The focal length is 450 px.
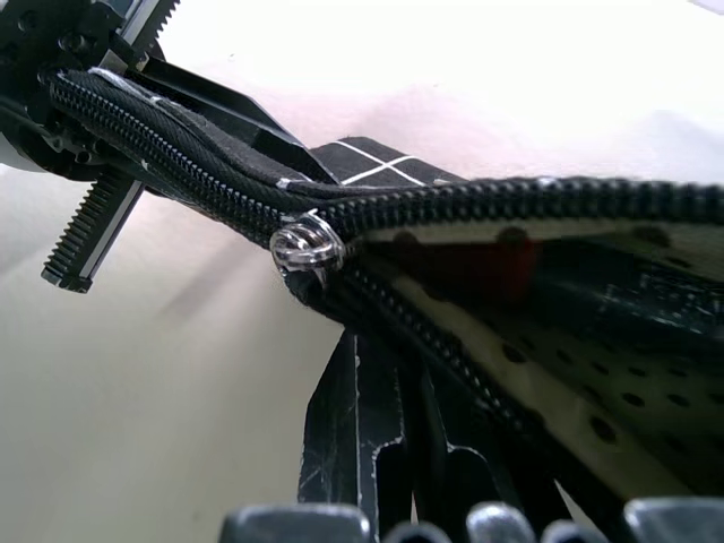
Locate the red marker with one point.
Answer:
(481, 269)

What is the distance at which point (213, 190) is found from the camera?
0.230ft

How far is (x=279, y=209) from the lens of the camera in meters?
0.065

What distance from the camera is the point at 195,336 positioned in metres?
0.172

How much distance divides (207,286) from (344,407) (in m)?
0.134

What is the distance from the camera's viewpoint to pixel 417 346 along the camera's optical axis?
6.2 cm

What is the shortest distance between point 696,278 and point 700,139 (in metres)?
0.141

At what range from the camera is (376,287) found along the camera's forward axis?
0.062 m

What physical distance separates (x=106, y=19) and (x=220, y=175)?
0.067m

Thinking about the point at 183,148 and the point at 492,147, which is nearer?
the point at 183,148

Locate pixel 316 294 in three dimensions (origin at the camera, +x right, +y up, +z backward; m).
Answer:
(-0.006, -0.003, -0.063)

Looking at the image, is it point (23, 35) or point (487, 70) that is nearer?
point (23, 35)

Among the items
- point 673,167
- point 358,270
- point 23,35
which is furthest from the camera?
point 673,167

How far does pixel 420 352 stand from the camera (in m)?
0.063

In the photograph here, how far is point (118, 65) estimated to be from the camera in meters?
0.109

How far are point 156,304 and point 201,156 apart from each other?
12.8 centimetres

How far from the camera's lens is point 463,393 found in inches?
2.45

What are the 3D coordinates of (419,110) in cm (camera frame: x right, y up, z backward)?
(2.9, 7.3, -20.1)

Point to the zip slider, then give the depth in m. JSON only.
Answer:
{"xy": [306, 246], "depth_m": 0.058}
